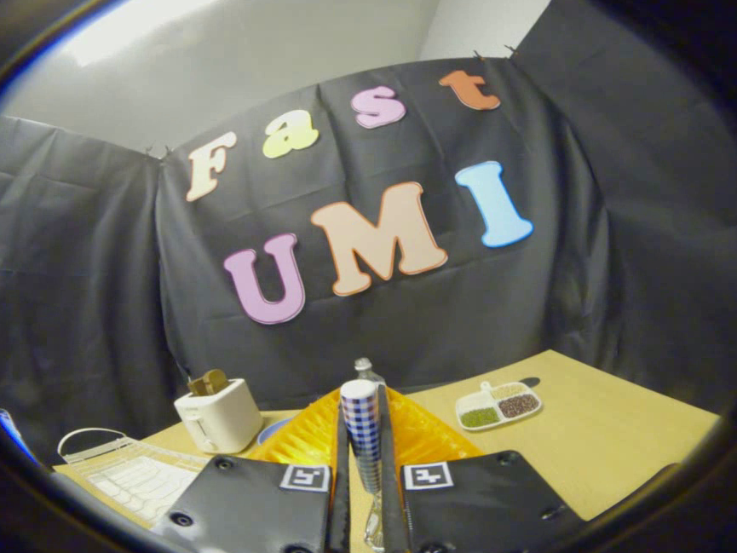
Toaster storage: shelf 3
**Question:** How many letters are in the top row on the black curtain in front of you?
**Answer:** Four letters

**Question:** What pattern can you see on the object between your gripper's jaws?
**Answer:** It has a blue and white checked pattern.

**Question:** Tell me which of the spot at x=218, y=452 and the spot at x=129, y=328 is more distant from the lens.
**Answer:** The spot at x=129, y=328

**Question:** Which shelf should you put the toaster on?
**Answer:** The toaster should go on shelf 3.

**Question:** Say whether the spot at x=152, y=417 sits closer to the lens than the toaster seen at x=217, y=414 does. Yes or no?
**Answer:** No

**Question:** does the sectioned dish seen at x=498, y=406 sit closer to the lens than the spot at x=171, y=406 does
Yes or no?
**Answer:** Yes

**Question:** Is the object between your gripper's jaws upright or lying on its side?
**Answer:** Upright

